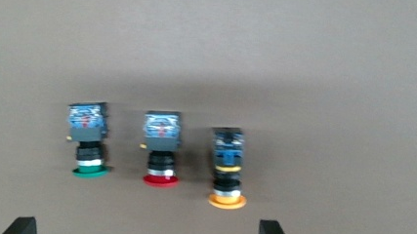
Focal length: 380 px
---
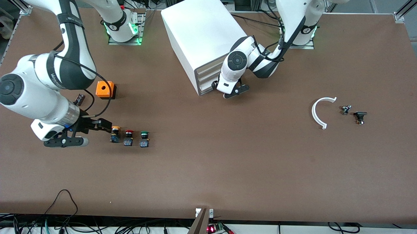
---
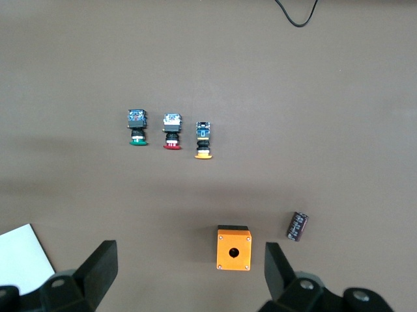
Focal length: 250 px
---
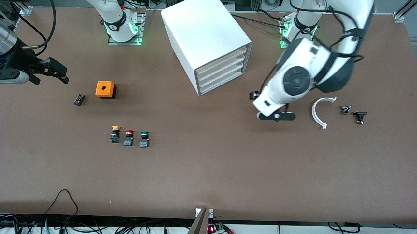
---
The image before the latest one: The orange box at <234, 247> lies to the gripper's right.
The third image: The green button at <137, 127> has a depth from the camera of 56 cm.
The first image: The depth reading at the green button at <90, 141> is 40 cm.
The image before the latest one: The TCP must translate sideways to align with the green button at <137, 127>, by 14 cm left.
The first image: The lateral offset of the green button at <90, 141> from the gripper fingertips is 8 cm left.
